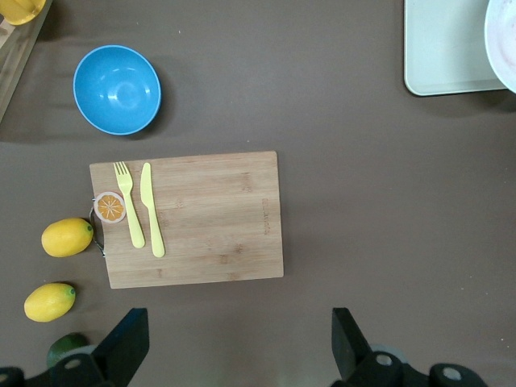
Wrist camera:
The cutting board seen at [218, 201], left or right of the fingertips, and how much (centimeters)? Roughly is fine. Left by 7 cm.
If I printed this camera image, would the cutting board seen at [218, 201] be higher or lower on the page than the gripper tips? Higher.
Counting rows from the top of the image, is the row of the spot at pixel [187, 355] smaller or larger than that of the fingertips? Larger.
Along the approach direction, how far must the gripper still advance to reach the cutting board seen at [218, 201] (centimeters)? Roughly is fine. 40 cm.
